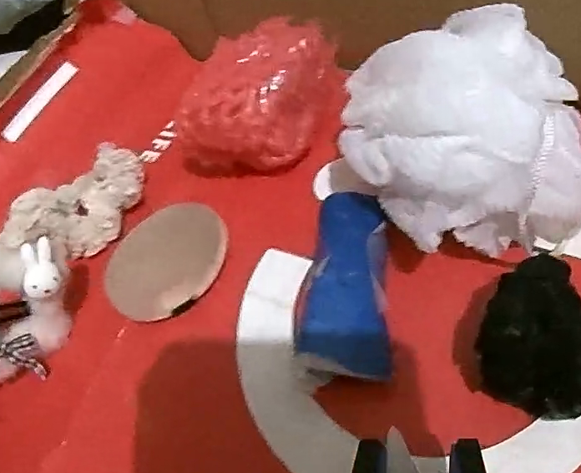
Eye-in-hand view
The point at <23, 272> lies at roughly 19 cm from the camera.
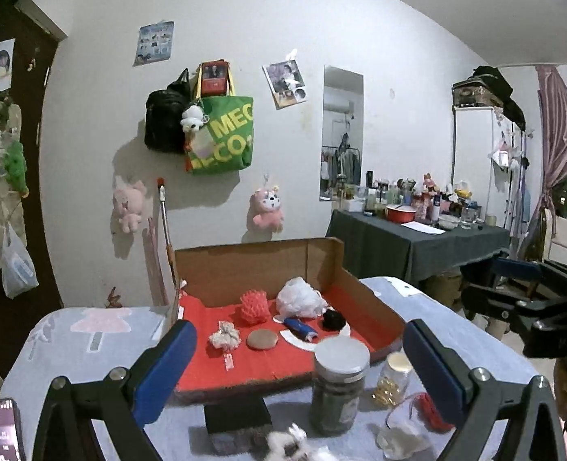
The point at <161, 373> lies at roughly 7 cm from the camera.
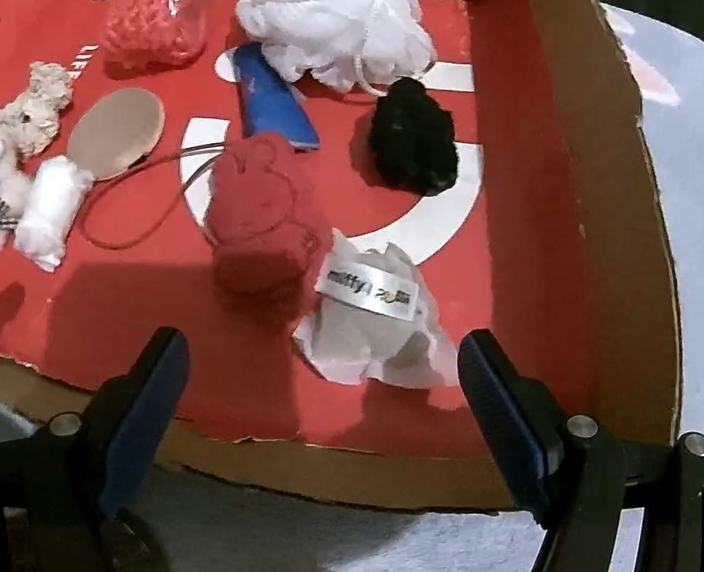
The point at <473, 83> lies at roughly 20 cm from the camera.
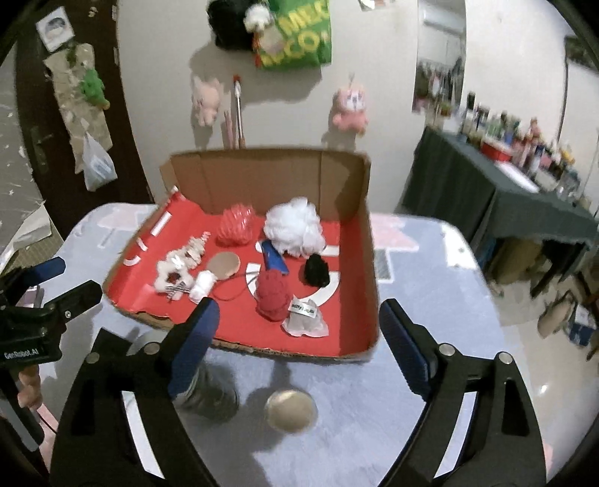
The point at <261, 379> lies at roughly 22 cm from the camera.
